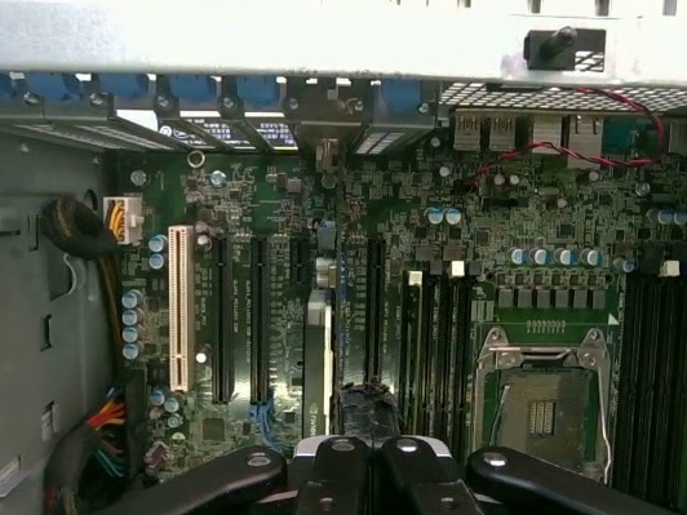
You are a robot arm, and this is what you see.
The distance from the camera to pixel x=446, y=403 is 28.3 centimetres.
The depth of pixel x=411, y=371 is 28.1 centimetres.
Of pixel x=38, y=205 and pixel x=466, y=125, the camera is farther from pixel x=466, y=125.
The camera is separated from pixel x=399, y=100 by 15.1 centimetres.
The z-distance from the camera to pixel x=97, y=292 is 26.1 centimetres.
